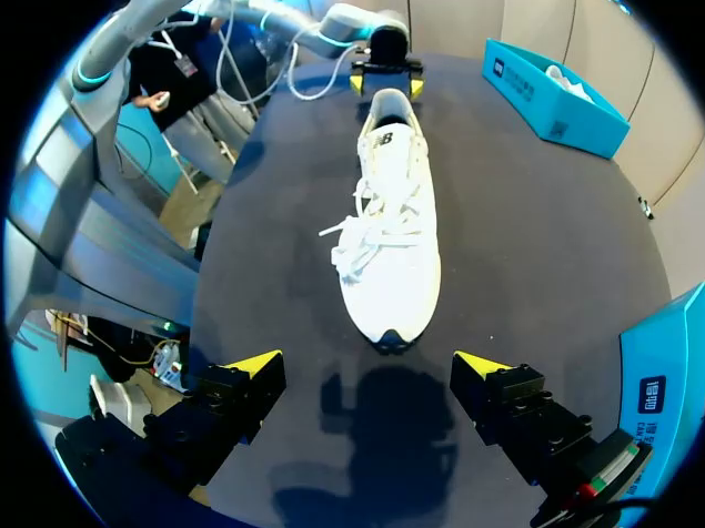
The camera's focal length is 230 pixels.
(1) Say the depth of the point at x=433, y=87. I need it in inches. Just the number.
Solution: 17.0
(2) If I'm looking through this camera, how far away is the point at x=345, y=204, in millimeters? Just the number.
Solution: 312
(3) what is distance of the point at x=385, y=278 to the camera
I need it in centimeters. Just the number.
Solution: 18.8
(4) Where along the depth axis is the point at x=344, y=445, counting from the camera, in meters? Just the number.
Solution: 0.193
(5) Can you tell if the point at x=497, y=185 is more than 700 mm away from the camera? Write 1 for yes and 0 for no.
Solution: 0
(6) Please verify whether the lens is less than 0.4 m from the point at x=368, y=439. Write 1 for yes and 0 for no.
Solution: 1
